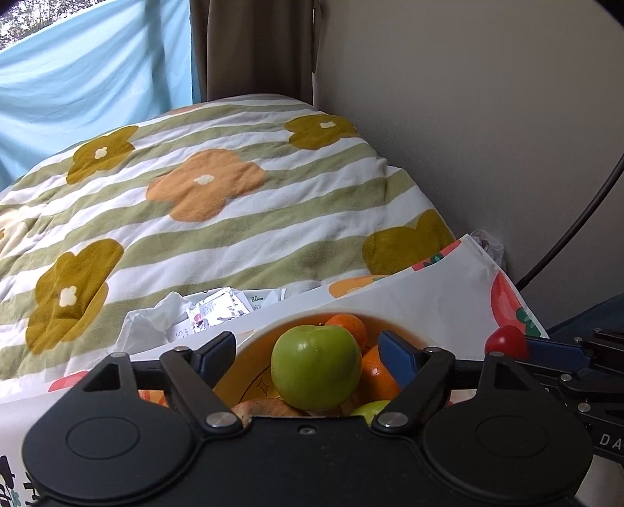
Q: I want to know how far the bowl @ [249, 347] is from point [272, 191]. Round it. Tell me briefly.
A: My estimate is 51cm.
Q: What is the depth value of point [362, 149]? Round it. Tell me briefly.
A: Depth: 72cm.
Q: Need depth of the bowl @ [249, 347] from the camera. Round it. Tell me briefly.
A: The bowl @ [249, 347] sits about 20cm away.
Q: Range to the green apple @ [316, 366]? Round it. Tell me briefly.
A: Around 15cm.
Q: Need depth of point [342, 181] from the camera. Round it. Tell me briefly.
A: Maybe 67cm.
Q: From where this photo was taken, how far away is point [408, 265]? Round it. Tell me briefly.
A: Depth: 54cm.
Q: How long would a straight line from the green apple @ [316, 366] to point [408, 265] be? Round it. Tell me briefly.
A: About 44cm.
